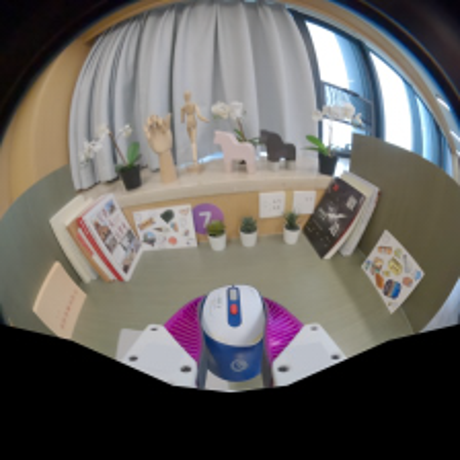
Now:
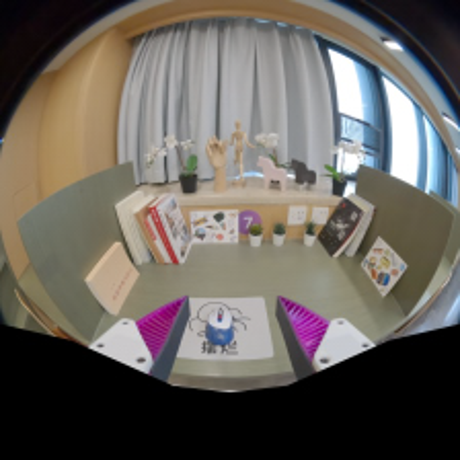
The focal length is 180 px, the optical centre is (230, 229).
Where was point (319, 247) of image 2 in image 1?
[305, 245]
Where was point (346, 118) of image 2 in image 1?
[330, 87]
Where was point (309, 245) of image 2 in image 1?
[291, 243]
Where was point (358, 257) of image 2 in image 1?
[358, 256]
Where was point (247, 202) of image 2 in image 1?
[201, 193]
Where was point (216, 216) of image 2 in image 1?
[164, 215]
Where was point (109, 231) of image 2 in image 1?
[49, 249]
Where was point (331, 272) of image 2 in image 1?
[322, 282]
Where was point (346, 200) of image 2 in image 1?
[338, 180]
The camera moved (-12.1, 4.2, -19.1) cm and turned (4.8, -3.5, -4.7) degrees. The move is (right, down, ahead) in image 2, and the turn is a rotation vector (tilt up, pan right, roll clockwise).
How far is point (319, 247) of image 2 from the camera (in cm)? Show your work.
Same point in image 1: (305, 245)
Lens distortion: too large to triangulate
Estimated depth ≈ 75.4 cm
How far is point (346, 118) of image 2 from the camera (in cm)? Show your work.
Same point in image 1: (330, 87)
Lens distortion: too large to triangulate
Estimated depth ≈ 100.1 cm
